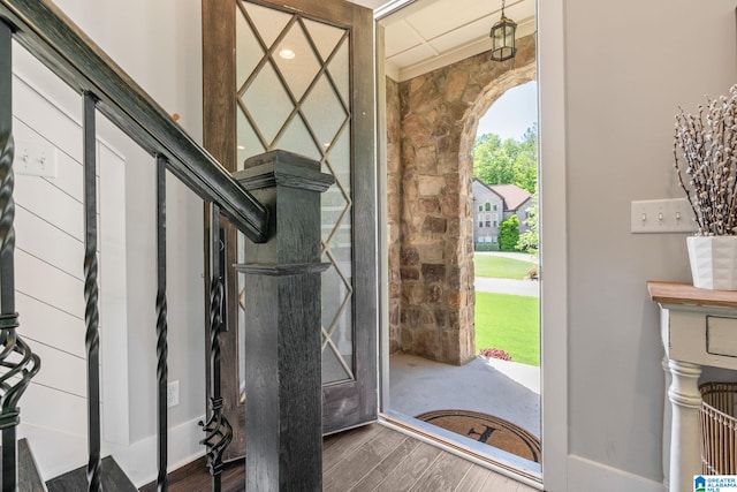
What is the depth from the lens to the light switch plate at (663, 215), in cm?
130.4
